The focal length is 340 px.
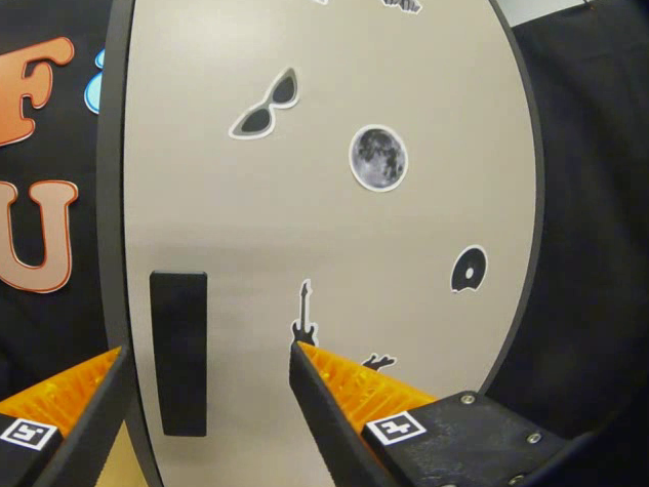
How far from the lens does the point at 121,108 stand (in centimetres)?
15.3

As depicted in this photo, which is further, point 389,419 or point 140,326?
point 140,326

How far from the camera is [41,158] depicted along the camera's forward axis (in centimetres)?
54.1

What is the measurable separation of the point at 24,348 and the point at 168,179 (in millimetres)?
879

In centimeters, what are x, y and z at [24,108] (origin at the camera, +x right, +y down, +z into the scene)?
(-69.3, -37.4, 49.8)

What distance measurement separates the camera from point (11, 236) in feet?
1.77

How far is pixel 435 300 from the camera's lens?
0.26 metres

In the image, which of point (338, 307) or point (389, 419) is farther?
point (338, 307)

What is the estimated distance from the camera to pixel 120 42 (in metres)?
0.14

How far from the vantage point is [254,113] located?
0.18 m

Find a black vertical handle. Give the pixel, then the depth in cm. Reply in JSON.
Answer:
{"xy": [178, 352], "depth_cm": 17.6}

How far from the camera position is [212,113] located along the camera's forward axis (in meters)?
0.17

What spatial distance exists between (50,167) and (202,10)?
2.201ft

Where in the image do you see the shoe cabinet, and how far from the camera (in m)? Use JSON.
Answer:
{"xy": [327, 219], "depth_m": 0.211}

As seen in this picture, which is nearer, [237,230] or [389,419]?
[389,419]

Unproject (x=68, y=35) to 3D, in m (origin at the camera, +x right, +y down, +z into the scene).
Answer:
(-0.600, -0.617, 0.504)

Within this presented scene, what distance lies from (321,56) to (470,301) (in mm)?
250

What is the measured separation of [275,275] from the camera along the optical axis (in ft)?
0.67

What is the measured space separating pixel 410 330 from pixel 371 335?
0.120 feet
